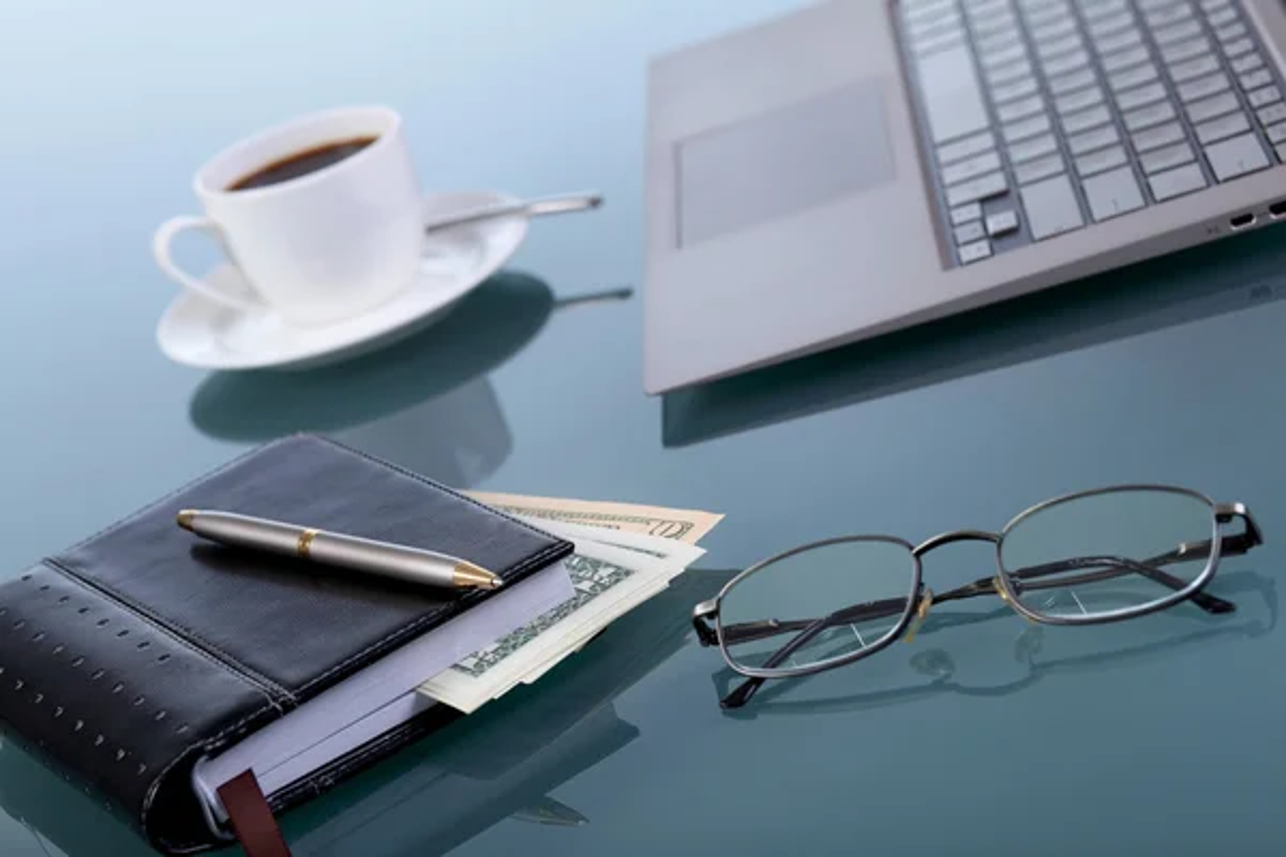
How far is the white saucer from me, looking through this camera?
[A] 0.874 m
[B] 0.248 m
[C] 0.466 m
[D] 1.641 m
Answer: [A]
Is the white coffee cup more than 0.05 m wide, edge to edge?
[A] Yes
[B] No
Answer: [A]
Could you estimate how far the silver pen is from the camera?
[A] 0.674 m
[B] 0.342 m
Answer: [A]
